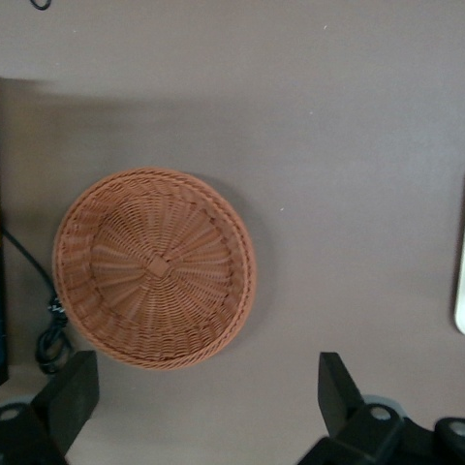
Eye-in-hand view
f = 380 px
### Measure the width of the basket from the image.
roughly 29.1 centimetres

### Give me the range from the camera to the basket.
roughly 56.3 centimetres

